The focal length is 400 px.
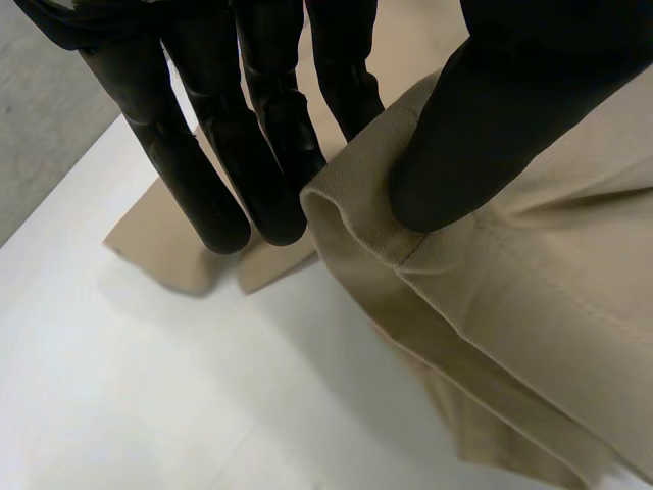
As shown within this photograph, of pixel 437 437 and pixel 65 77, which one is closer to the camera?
pixel 437 437

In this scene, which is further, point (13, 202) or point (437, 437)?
point (13, 202)

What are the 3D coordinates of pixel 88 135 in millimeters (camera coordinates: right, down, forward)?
(-357, -169, 592)

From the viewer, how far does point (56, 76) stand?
541 mm

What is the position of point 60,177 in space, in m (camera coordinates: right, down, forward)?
(-0.395, -0.106, 0.589)

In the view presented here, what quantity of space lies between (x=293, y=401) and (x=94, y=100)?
1.878ft

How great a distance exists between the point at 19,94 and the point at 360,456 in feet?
2.022

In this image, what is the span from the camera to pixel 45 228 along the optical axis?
0.522 m

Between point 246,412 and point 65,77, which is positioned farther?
point 65,77

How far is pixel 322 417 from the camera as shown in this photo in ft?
0.669

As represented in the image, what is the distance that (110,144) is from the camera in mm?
573

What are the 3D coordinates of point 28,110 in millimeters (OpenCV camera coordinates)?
(-404, -186, 535)

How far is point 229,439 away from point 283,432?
0.115 feet

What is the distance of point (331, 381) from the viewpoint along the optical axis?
21.1 cm

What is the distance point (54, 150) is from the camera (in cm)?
57.2

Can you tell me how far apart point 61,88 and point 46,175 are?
125 mm

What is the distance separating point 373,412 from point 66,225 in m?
0.463

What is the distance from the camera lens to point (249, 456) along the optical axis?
0.688 feet

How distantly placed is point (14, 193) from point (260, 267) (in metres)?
0.501

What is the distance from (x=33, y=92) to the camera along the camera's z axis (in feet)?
1.741

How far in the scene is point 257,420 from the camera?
21.7cm
